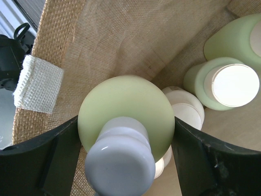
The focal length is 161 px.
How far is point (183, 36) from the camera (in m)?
0.278
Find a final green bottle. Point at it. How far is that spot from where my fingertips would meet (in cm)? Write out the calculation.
Where the fingertips would meet: at (126, 119), depth ≈ 14.9 cm
Final green bottle: at (122, 102), depth ≈ 10.6 cm
Forward = object depth − fingertip depth = 10.6 − 14.9 = -4.3 cm
Right of the fingertips ≈ -0.2 cm
Down from the fingertips ≈ -1.6 cm
Total distance = √(forward² + right² + down²) = √((-4.3)² + (-0.2)² + (-1.6)²) = 4.6 cm
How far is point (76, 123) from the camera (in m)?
0.128
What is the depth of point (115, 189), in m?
0.075
